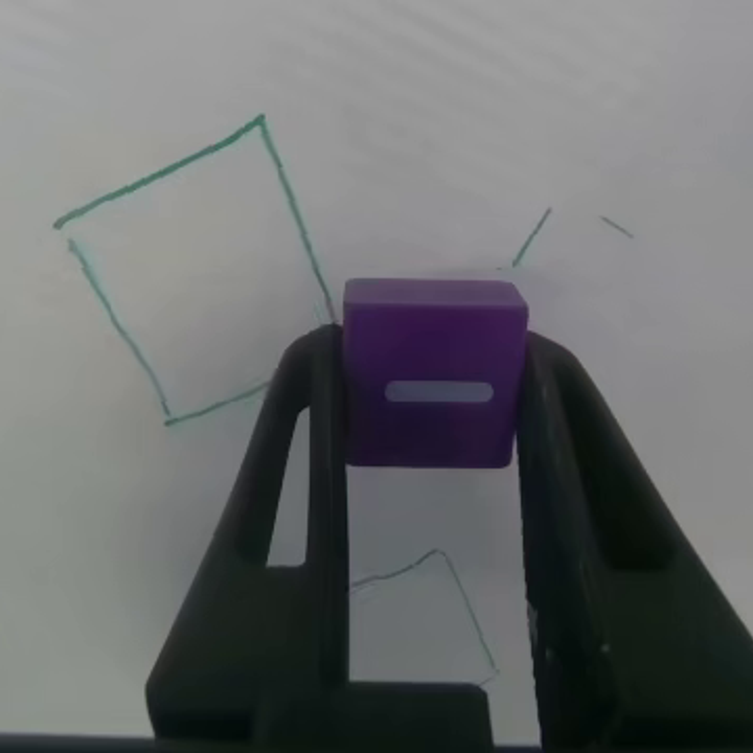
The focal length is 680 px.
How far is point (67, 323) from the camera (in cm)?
14.1
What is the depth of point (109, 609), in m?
0.173
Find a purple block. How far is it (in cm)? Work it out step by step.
Pixel: (431, 331)
Edges: (433, 465), (436, 281)
Size in the image = sqrt((436 - 433)^2 + (465 - 281)^2) = 184 px
True size ≈ 3.1 cm
Depth = focal length * true size / size in the image = 680 * 3.1 / 184 = 11.5 cm
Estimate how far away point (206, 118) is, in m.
0.127
